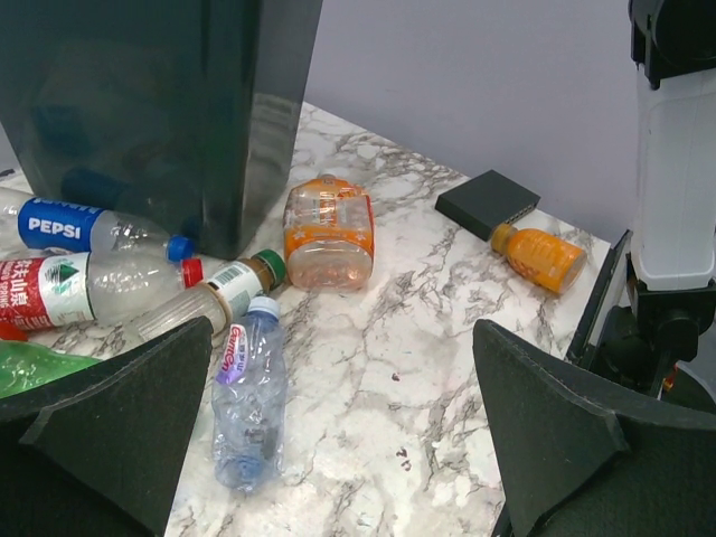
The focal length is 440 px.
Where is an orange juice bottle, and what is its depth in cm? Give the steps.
Pixel: (543, 257)
Opposite edges: (492, 236), (578, 275)
Span in pixels = √((578 − 492)² + (275 − 236)²) = 94 px
Real span ≈ 12.3 cm
Depth = focal length × real span / span in pixels = 440 × 12.3 / 94 = 57.6 cm
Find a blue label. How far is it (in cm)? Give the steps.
Pixel: (48, 224)
Opposite edges: (18, 220), (90, 232)
Span in pixels = √((90 − 18)² + (232 − 220)²) = 73 px
Real span ≈ 7.8 cm
Depth = focal length × real span / span in pixels = 440 × 7.8 / 73 = 47.0 cm
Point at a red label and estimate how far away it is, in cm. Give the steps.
Pixel: (24, 310)
Opposite edges: (23, 259), (27, 329)
Span in pixels = √((27 − 23)² + (329 − 259)²) = 70 px
Real span ≈ 6.6 cm
Depth = focal length × real span / span in pixels = 440 × 6.6 / 70 = 41.5 cm
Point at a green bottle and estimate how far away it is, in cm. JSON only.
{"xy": [30, 366], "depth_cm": 32.3}
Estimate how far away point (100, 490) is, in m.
0.086
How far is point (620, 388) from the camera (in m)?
0.088
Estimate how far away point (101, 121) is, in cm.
41.1
